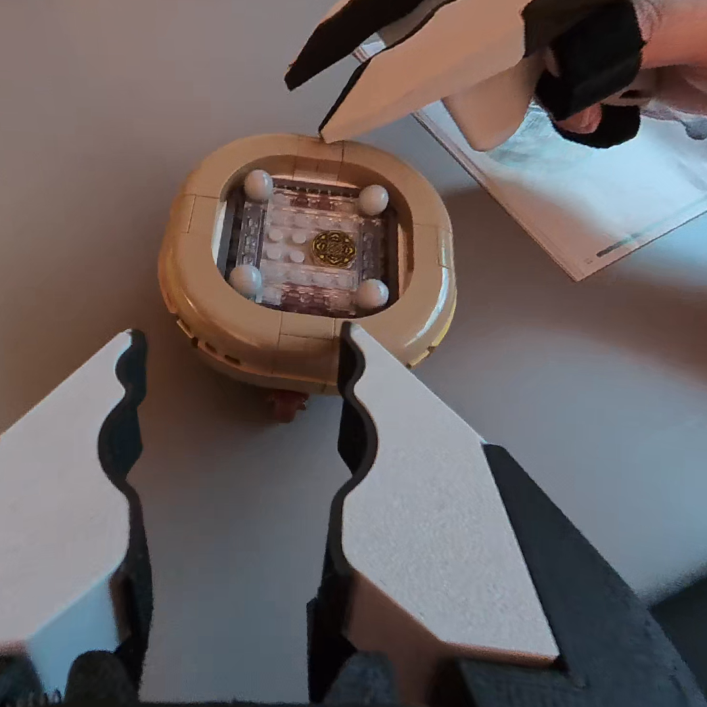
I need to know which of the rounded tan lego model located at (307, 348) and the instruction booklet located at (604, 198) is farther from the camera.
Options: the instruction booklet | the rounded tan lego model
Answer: the instruction booklet
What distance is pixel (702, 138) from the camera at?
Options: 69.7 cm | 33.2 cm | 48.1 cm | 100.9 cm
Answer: 33.2 cm
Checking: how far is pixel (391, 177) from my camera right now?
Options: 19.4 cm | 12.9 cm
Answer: 19.4 cm
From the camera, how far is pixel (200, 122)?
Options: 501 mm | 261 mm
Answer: 261 mm
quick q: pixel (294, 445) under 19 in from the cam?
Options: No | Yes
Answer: Yes
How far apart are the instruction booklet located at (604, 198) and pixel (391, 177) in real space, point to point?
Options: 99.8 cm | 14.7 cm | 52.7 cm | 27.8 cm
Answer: 14.7 cm
